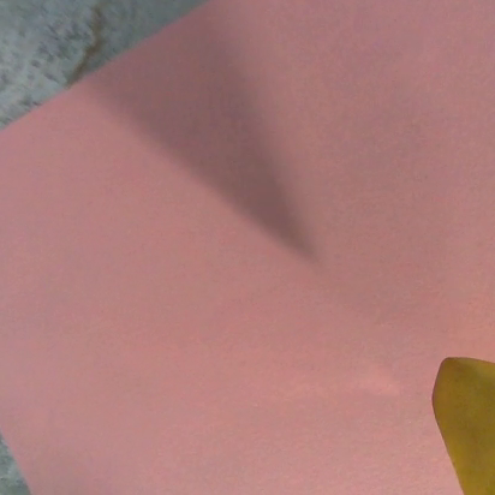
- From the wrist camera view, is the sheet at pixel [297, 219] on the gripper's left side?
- No
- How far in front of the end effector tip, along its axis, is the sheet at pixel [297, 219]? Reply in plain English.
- The fingertips would draw level with the sheet at pixel [297, 219] after a forward move of 2.8 centimetres.
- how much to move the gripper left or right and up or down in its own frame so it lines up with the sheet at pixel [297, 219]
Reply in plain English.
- To line the gripper up with the sheet at pixel [297, 219] in its own frame, it should move 2.1 centimetres right and 2.3 centimetres up.
